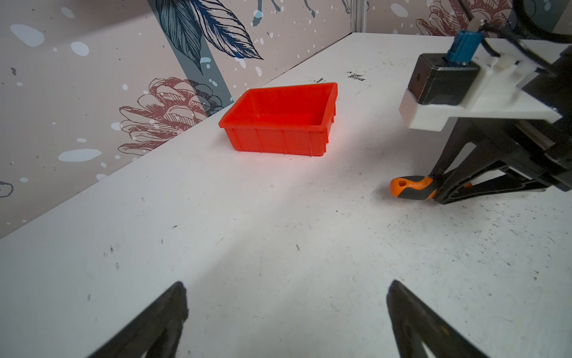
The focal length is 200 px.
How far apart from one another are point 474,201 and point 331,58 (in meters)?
0.539

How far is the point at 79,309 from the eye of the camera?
0.249 metres

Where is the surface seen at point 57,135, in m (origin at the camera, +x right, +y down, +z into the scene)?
(-0.456, -0.074, 0.400)

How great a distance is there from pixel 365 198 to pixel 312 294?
132mm

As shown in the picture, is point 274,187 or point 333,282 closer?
point 333,282

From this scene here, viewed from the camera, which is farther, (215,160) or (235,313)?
(215,160)

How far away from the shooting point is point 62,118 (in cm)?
39.5

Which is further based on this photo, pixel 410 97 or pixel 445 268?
pixel 445 268

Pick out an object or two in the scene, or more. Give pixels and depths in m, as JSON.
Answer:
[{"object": "handle", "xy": [411, 187], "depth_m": 0.219}, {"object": "red bin", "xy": [276, 141], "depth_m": 0.345}]

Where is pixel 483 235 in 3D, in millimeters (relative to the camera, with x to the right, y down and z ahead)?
(207, 59, 208)

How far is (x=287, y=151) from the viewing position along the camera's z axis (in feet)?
1.163

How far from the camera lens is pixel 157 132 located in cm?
50.8

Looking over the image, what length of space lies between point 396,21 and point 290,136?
66.7 centimetres

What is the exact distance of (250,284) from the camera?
22.5 centimetres

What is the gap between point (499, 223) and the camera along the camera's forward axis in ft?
0.698

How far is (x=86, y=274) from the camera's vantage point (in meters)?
0.281

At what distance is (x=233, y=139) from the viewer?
14.79 inches

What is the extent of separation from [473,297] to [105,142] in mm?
657
